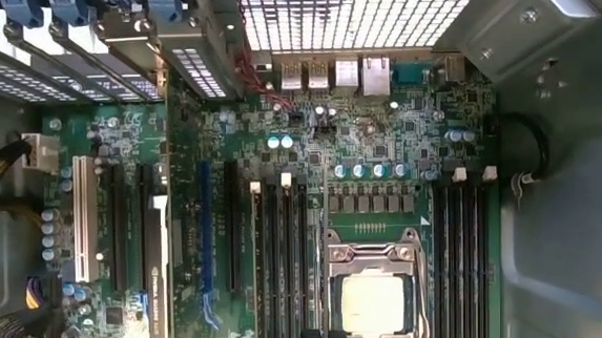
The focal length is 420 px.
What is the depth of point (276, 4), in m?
0.19
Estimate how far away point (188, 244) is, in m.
0.25
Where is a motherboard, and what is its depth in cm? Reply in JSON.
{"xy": [214, 229], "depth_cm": 29.3}
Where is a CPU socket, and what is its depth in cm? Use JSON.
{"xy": [378, 281], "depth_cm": 28.4}
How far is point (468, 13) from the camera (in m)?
0.20
